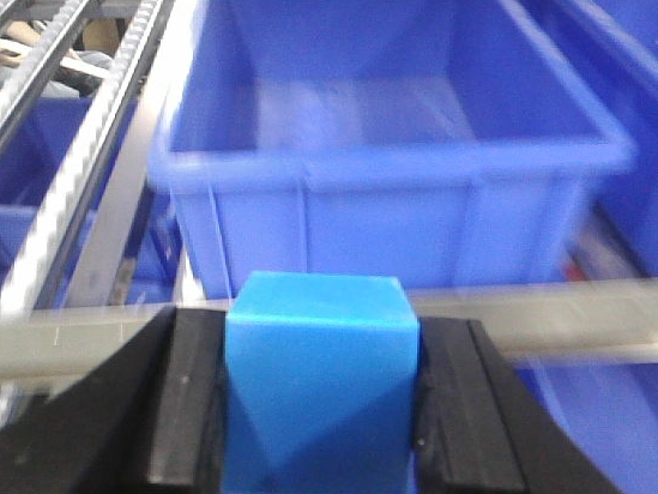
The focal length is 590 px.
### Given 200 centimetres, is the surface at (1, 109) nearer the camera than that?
yes

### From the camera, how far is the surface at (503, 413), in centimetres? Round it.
9

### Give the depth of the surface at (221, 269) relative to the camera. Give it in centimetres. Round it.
47

